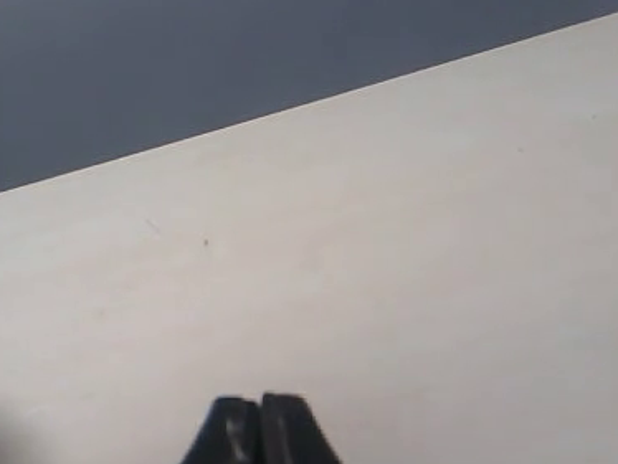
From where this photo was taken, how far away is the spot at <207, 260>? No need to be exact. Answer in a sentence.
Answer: The z-distance from the camera to the spot at <207, 260> is 49 centimeters.
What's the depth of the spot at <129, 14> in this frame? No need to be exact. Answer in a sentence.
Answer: The distance from the camera to the spot at <129, 14> is 87 centimeters.
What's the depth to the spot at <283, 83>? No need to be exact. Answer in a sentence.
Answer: The spot at <283, 83> has a depth from the camera of 95 centimeters.
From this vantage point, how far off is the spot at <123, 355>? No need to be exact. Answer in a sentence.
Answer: Along the camera's viewing axis, the spot at <123, 355> is 43 centimeters out.
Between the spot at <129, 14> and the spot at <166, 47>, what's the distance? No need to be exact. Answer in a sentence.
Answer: The 3D distance between the spot at <129, 14> and the spot at <166, 47> comes to 5 centimeters.
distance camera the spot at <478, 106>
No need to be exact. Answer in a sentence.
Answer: The spot at <478, 106> appears at a camera distance of 56 centimeters.
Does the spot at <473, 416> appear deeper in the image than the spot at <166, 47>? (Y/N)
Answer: N
